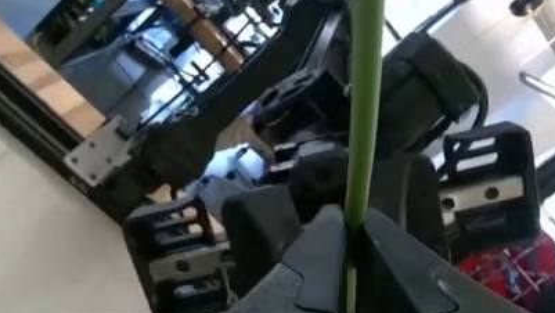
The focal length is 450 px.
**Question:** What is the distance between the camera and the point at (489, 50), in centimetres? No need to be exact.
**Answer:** The camera is 372cm from the point at (489, 50).

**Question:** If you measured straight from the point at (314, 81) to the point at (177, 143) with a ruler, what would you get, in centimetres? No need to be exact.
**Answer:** Around 30cm.

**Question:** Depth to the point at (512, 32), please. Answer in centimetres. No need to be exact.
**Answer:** It's 366cm away.

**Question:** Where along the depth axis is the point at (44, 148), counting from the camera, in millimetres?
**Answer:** The depth is 567mm.

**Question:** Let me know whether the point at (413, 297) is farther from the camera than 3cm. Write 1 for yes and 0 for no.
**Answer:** 1

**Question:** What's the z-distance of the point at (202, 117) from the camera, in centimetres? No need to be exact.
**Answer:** 56cm from the camera.

